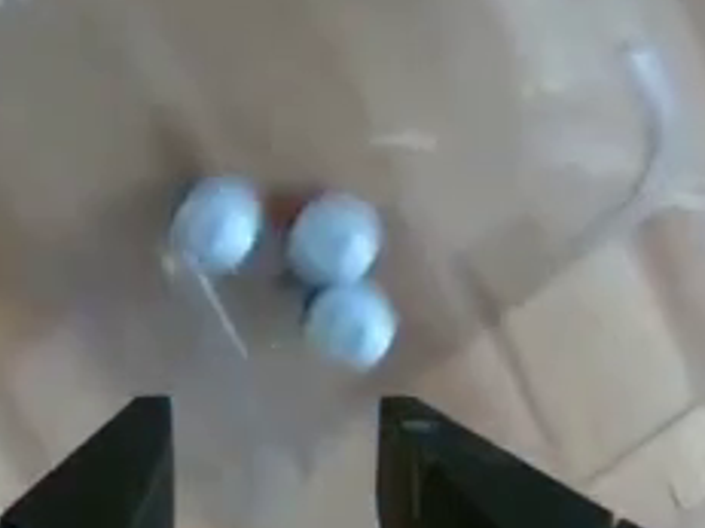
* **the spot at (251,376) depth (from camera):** 27cm
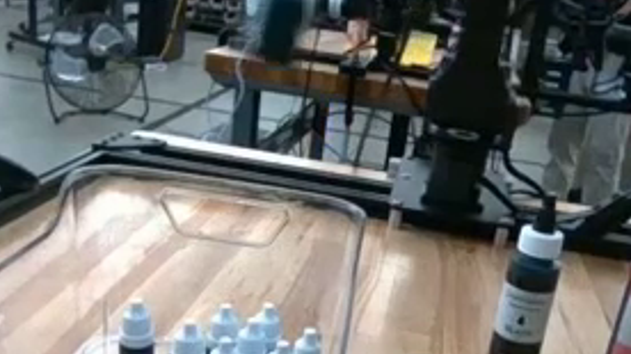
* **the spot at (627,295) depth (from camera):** 51cm
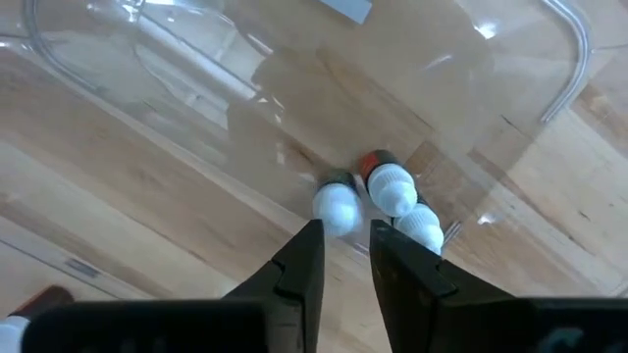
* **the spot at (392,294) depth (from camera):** 8cm
